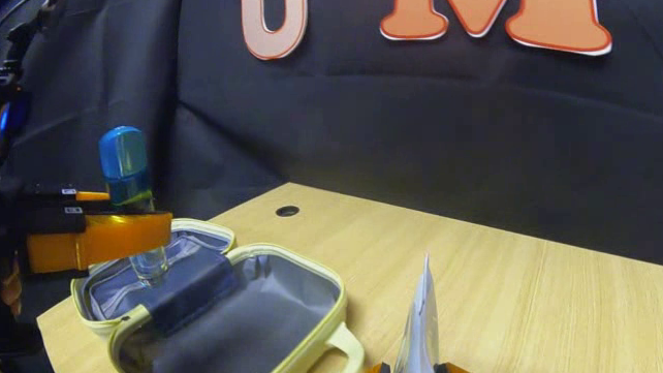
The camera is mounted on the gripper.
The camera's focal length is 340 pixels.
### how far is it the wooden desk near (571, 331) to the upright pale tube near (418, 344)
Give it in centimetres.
about 33.8 centimetres

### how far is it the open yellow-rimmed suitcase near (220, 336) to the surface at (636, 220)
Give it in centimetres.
about 64.4 centimetres

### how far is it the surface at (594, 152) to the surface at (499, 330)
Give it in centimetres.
about 32.0 centimetres

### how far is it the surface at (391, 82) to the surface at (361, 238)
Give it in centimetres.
about 31.3 centimetres

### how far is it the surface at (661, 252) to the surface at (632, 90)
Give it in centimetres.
about 31.9 centimetres

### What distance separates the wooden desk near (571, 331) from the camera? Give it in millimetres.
about 292 millimetres

